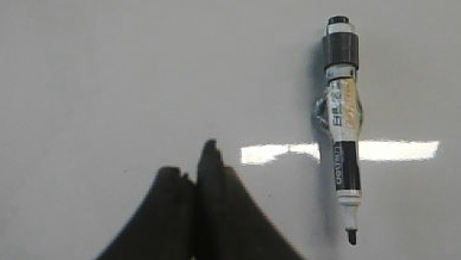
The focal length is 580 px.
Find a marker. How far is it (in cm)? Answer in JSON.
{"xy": [338, 112], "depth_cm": 35.5}
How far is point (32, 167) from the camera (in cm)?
37.4
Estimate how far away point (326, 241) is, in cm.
36.3
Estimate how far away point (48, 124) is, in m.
0.380
